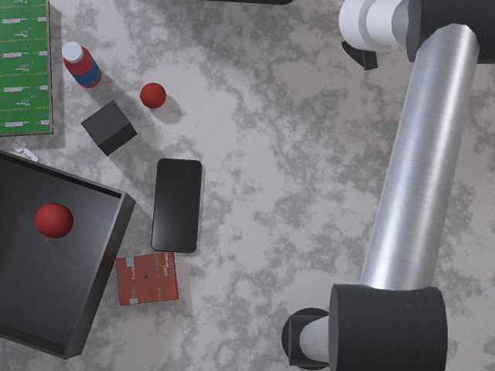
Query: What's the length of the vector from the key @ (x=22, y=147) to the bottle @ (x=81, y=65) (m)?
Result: around 0.19 m
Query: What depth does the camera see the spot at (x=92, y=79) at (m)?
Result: around 1.35 m
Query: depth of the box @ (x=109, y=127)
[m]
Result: around 1.28 m
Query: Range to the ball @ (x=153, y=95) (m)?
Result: around 1.34 m
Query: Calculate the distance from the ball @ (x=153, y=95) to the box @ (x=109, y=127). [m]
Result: around 0.10 m
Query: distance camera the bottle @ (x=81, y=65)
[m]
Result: around 1.28 m
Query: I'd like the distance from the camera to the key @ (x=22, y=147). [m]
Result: around 1.37 m
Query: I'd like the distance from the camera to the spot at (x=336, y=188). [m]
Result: around 1.36 m
